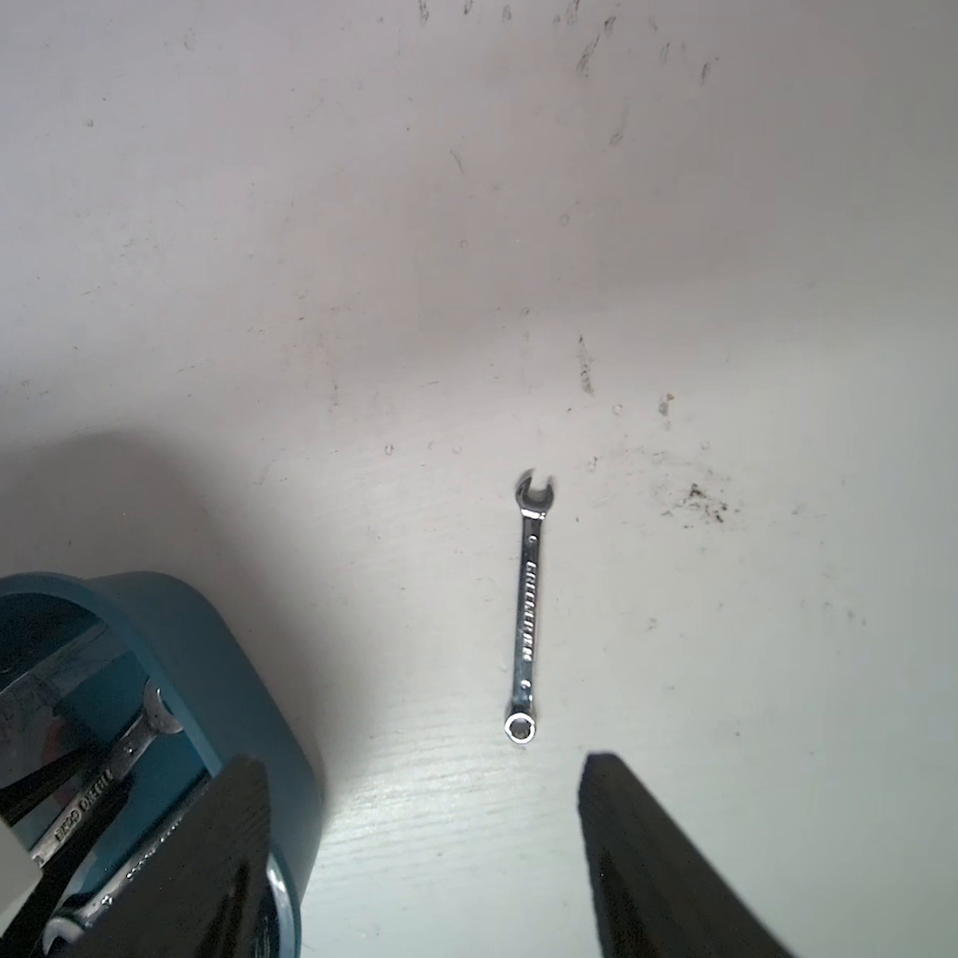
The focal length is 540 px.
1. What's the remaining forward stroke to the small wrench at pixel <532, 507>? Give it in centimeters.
~12.4 cm
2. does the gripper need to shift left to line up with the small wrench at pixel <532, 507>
no
